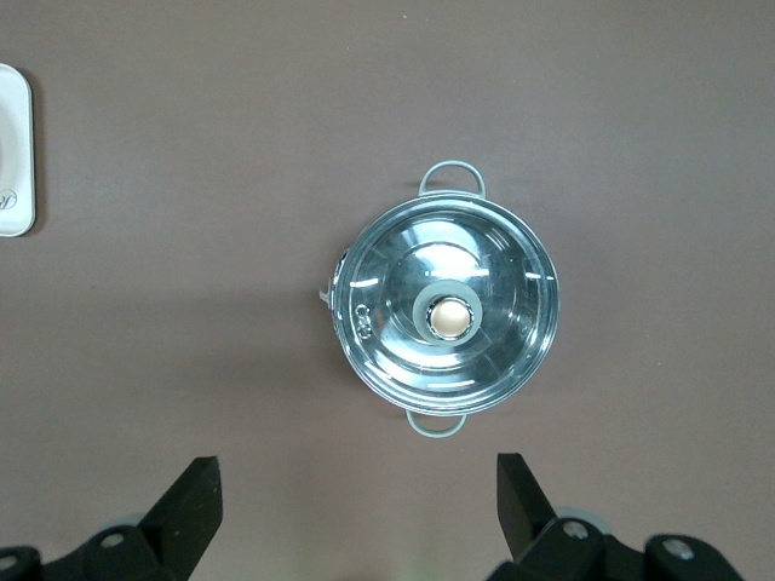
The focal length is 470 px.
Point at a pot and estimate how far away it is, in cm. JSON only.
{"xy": [448, 317], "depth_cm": 45.2}
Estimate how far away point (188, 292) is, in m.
0.64
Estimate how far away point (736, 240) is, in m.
0.61
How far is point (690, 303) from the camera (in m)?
0.62
